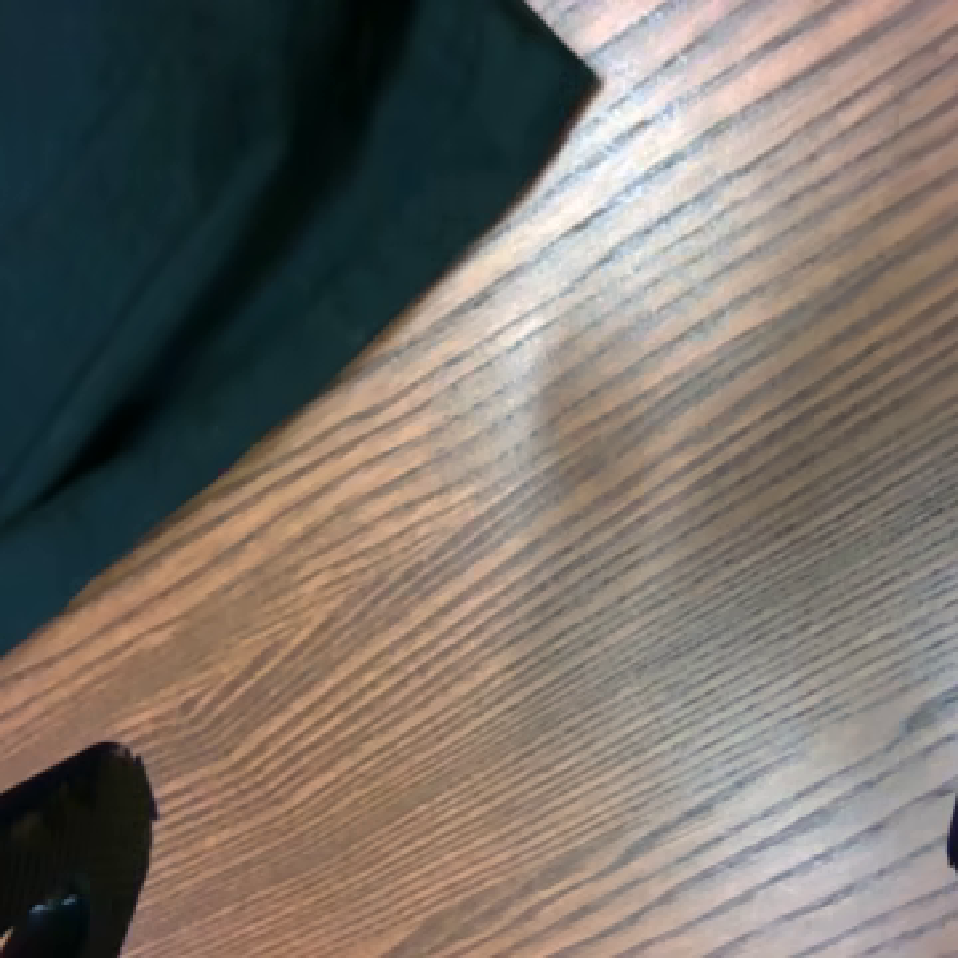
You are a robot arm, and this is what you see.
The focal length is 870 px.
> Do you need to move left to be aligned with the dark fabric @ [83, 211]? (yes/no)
Yes
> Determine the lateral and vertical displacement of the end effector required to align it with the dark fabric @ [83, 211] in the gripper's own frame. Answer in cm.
Left: 11.7 centimeters, then up: 4.2 centimeters
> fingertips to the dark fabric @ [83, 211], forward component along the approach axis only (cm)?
14.9 centimeters
